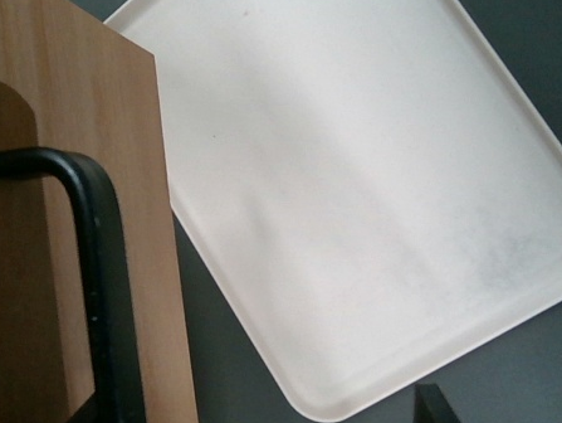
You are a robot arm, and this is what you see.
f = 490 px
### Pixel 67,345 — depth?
From where the picture was taken, pixel 67,345 is about 16 centimetres away.

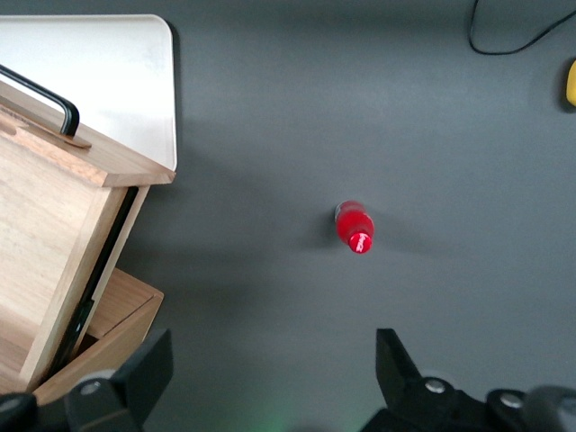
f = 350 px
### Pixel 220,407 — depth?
From where the picture was taken, pixel 220,407 is about 70 centimetres away.

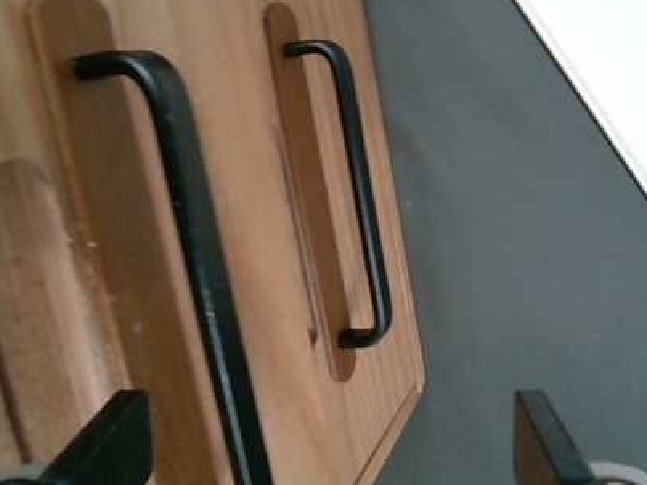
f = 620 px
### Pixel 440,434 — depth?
From where the picture was taken, pixel 440,434 is about 51 centimetres away.

